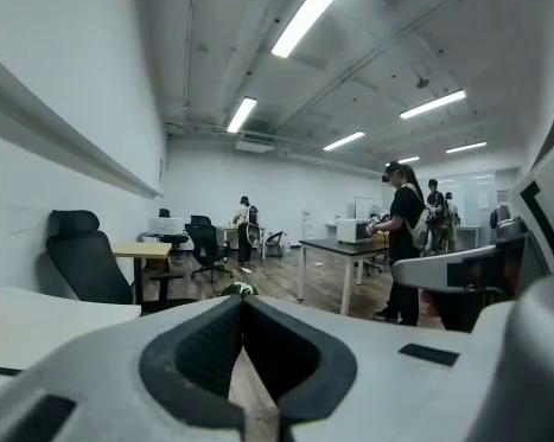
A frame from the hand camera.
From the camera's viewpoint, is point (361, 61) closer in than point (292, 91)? yep
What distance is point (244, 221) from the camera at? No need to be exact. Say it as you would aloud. three hundred sixty-nine centimetres
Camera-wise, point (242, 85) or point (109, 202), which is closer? point (109, 202)
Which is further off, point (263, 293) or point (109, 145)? point (263, 293)
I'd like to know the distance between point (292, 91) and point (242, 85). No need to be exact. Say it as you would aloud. one hundred centimetres
